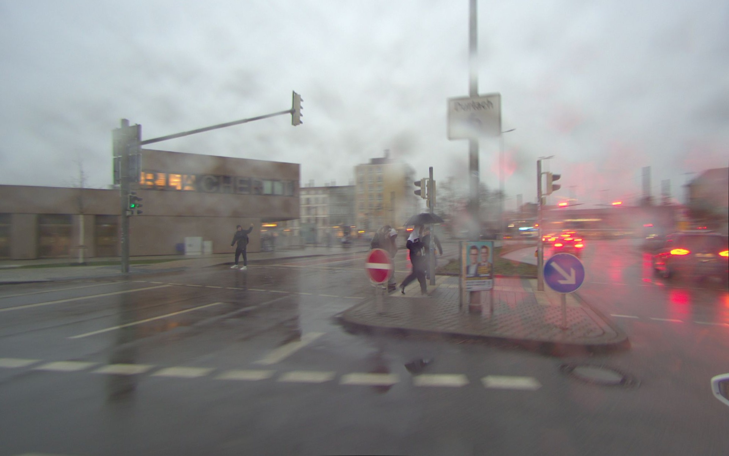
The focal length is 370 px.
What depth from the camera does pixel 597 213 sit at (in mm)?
5465

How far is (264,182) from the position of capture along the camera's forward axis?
32060mm

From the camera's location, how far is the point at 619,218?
17.6 feet

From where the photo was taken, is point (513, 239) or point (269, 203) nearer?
point (513, 239)

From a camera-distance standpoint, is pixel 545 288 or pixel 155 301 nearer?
pixel 545 288

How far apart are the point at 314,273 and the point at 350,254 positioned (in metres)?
0.72

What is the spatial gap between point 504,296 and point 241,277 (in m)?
12.4

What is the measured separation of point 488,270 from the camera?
6.08 meters

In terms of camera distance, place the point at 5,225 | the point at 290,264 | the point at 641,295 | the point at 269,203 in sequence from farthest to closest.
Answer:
the point at 269,203 → the point at 5,225 → the point at 290,264 → the point at 641,295

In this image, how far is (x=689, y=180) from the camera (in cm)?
3040

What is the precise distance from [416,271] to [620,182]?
328cm

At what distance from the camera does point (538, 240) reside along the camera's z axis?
577 cm

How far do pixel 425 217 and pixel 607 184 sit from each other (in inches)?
109

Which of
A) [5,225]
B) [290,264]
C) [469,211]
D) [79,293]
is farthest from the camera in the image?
[5,225]

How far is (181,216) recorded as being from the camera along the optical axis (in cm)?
2844

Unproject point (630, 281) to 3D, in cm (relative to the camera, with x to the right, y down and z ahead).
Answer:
(368, 67, 523)

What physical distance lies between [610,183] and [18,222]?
3138 cm

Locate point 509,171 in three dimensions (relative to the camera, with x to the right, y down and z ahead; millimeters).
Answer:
(2579, -1023, 6774)

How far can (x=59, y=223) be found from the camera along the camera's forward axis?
24.9 metres

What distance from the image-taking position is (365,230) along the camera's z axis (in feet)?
22.0

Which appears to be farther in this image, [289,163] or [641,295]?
[289,163]

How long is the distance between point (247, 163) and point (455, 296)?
2780 centimetres

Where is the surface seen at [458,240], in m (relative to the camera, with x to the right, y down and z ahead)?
(1.73, 0.18, 7.11)
